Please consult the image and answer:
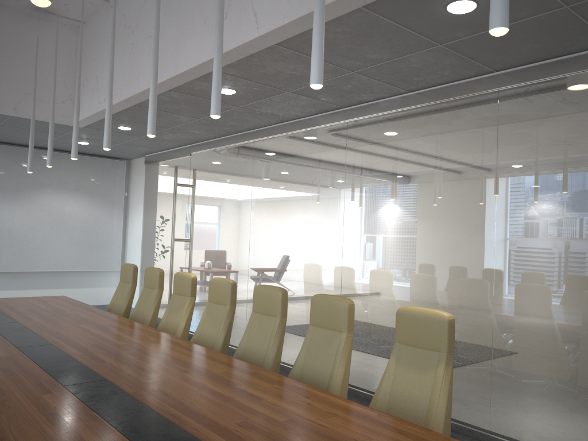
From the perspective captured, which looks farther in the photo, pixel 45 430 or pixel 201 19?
pixel 201 19

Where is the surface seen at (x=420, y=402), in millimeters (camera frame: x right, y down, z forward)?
(803, 1161, 3243)

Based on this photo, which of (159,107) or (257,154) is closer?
(159,107)

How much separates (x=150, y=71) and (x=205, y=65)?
1.17 metres

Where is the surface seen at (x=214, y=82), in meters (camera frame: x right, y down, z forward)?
(-0.53, -0.92, 3.40)

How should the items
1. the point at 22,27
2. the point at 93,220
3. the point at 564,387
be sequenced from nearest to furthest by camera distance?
the point at 564,387, the point at 22,27, the point at 93,220

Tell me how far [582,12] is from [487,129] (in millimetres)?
1489

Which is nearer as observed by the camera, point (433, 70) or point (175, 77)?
point (433, 70)

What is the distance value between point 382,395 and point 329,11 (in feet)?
8.95

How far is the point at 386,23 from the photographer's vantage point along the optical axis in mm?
3888

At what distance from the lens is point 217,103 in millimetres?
3397

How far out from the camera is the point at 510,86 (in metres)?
4.79

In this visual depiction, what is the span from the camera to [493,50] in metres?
4.34

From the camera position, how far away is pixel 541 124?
455 cm

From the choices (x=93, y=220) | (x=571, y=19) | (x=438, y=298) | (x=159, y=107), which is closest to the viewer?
(x=571, y=19)

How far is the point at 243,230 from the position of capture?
801 cm

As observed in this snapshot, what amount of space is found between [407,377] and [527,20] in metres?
2.71

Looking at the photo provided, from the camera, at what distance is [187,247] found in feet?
30.7

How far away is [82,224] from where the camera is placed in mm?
10905

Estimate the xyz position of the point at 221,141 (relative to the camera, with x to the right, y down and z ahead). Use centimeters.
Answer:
(-122, -133, 859)

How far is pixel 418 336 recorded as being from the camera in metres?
3.39

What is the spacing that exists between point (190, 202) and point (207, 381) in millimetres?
6391

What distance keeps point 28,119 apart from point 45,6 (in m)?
6.81
